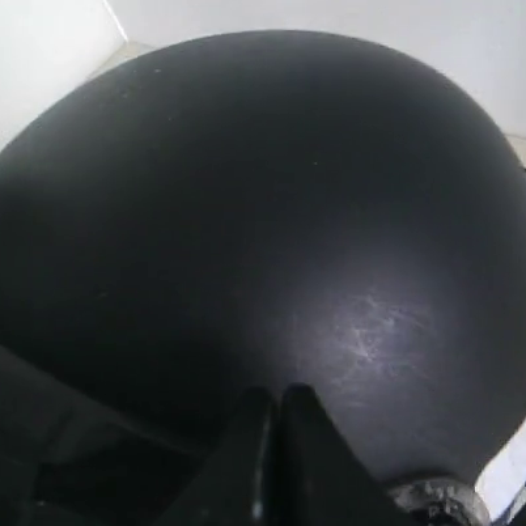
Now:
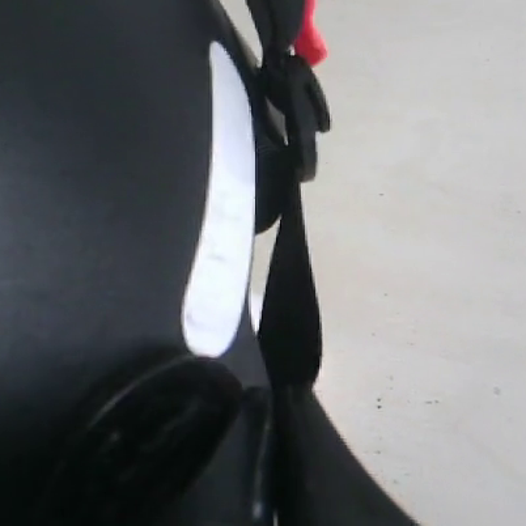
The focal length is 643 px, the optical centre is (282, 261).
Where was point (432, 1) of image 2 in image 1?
out of view
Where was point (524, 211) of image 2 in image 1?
out of view
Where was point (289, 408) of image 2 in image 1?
on the gripper
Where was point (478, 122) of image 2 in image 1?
out of view
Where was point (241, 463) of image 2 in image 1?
on the gripper
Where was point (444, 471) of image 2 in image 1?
out of view
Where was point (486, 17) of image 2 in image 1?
out of view
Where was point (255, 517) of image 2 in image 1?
on the gripper
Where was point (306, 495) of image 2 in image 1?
on the gripper
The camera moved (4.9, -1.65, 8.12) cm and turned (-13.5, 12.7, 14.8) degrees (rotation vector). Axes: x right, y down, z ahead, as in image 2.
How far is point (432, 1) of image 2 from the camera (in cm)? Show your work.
Match in image 1: out of view, so can't triangulate
Depth ≈ 49.2 cm
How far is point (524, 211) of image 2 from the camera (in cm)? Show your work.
Match in image 1: out of view, so can't triangulate
Depth ≈ 41.9 cm
